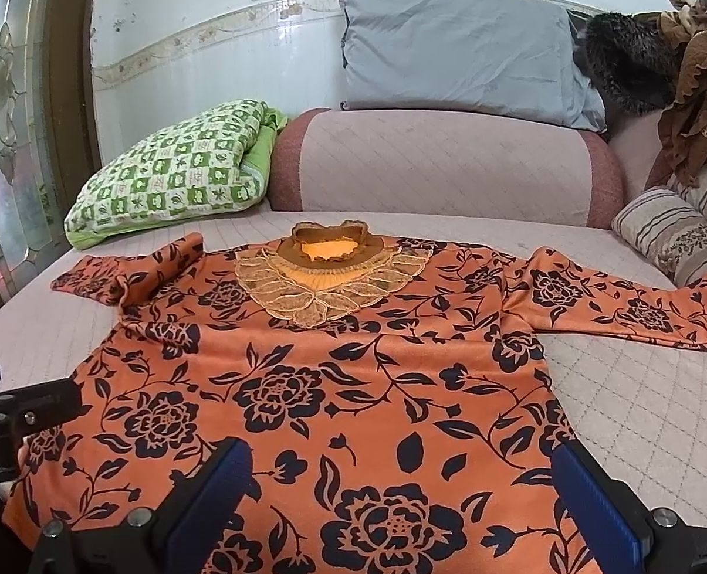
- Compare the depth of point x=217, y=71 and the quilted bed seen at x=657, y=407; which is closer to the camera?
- the quilted bed seen at x=657, y=407
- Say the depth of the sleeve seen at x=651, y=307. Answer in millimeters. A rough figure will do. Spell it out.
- three hundred thirty-seven millimetres
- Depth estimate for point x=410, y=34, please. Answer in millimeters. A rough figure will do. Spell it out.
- seven hundred seventeen millimetres
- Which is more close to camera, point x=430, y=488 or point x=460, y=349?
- point x=430, y=488
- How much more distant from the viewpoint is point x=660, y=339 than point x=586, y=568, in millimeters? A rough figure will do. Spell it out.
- one hundred sixty-five millimetres
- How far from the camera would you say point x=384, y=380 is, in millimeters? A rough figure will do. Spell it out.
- two hundred sixty-three millimetres
